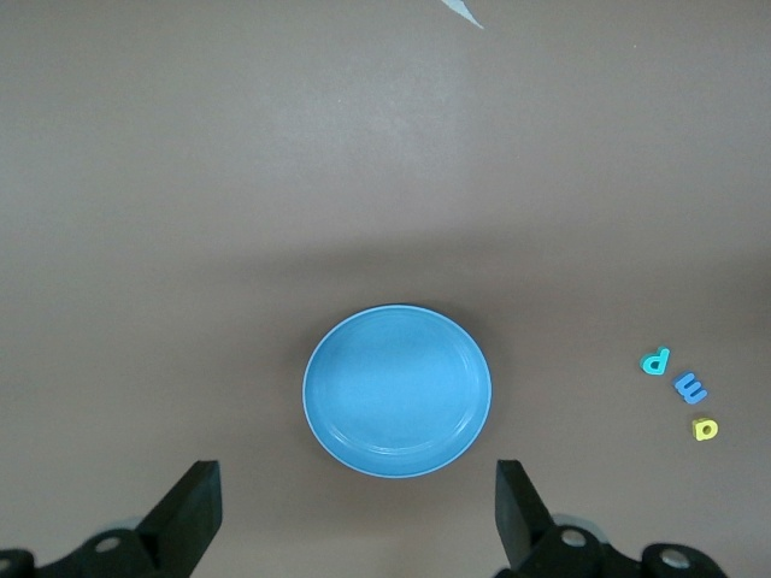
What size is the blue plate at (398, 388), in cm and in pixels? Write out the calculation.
Actual size ≈ 19.6 cm
Opposite edges: (304, 391), (490, 391)
Size in pixels = 490 - 304 = 186 px
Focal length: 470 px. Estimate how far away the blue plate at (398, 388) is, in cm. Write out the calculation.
Distance from the camera = focal length × actual size / size in pixels = 470 × 19.6 / 186 = 49.5 cm
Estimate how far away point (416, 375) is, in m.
0.504
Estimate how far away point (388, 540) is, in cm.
56.2
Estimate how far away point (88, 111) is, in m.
0.435
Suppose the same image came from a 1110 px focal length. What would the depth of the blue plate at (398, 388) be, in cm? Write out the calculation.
Distance from the camera = focal length × actual size / size in pixels = 1110 × 19.6 / 186 = 117.0 cm
